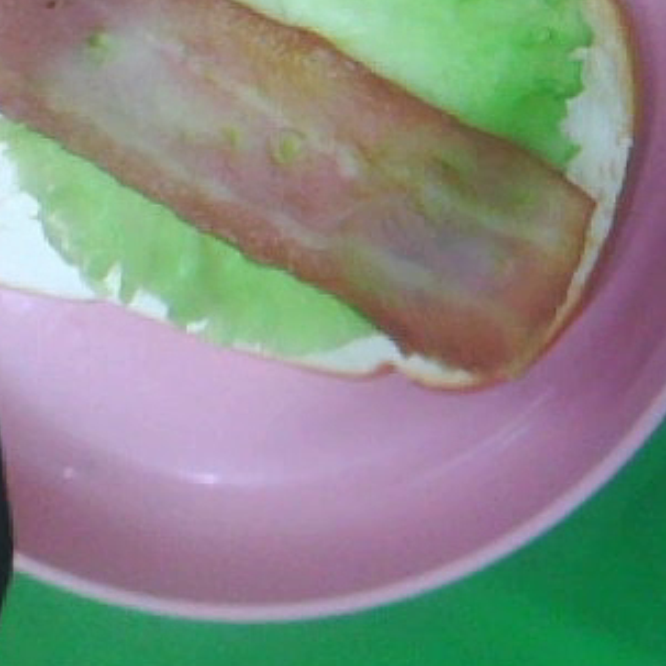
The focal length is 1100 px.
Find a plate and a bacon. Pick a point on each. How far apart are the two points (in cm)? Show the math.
Plate: pixel (198, 482), depth: about 24.6 cm
Bacon: pixel (218, 108), depth: about 21.6 cm
Difference across the image: about 8.2 cm
Depth difference = 24.6 - 21.6 = 3.0 cm
Total distance = sqrt(difference across the image^2 + depth difference^2) = sqrt(8.2^2 + 3.0^2) = 8.7 cm
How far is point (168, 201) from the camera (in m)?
0.218
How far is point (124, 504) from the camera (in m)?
0.243
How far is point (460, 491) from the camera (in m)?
0.233
